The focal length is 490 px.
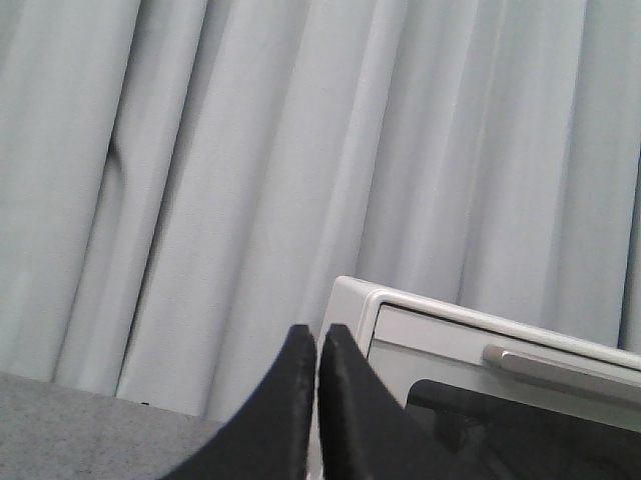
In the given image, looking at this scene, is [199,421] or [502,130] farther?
[502,130]

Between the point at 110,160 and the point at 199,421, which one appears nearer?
the point at 199,421

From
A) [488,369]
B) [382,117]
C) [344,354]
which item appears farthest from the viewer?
[382,117]

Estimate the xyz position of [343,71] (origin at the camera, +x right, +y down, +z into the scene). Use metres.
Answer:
(0.029, -0.193, 0.650)

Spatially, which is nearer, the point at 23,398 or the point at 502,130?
the point at 23,398

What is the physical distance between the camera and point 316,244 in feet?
2.06

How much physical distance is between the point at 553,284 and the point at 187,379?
494 mm

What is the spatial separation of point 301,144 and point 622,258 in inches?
18.79

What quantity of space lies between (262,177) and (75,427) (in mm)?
338

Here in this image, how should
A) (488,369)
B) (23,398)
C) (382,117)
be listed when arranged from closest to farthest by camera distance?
(488,369) → (23,398) → (382,117)

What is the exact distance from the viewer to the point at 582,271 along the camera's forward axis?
69.3 centimetres

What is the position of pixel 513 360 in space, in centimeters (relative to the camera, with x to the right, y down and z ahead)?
(11.9, 8.8, 30.6)

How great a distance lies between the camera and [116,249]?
58.2cm

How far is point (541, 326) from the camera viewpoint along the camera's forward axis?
65.6cm

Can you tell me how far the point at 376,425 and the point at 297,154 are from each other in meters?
0.57

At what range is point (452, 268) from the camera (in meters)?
0.67

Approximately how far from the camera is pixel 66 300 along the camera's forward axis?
575 mm

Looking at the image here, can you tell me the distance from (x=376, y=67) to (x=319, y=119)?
0.10 m

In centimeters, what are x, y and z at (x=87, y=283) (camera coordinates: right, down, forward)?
(-27.6, 7.8, 58.4)

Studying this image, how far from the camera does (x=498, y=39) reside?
27.72 inches

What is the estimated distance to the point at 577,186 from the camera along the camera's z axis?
27.56 inches

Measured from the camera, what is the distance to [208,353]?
23.24 inches
